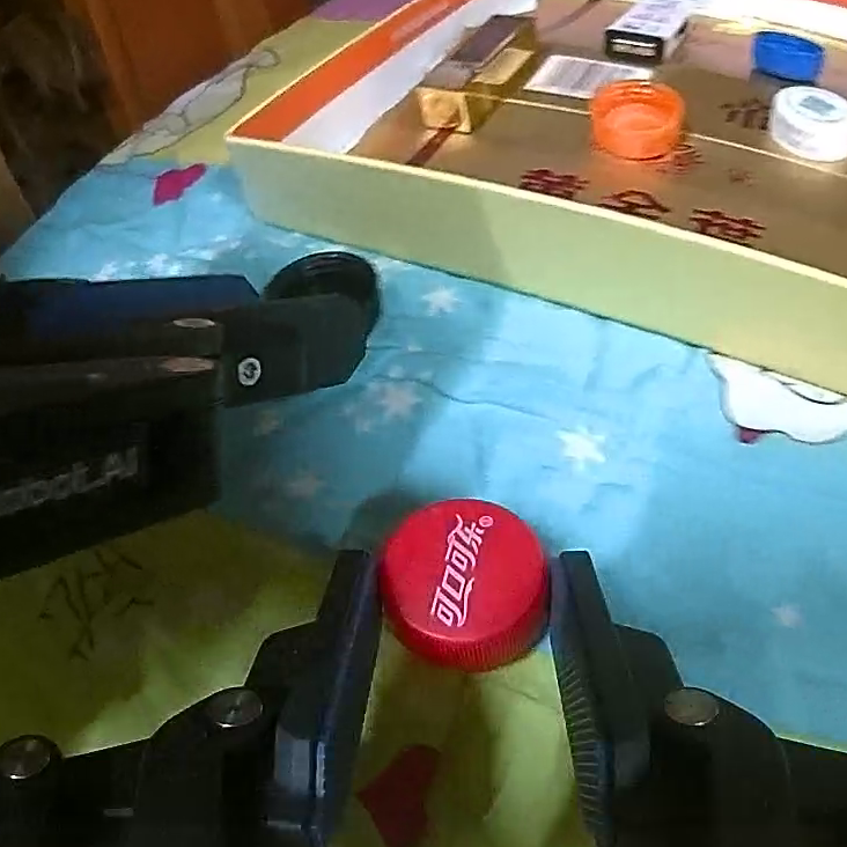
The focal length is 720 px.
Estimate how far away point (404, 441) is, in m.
0.162
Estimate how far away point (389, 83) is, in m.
0.257
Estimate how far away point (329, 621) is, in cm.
9.3
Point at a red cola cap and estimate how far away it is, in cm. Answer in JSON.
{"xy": [466, 598], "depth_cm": 11.5}
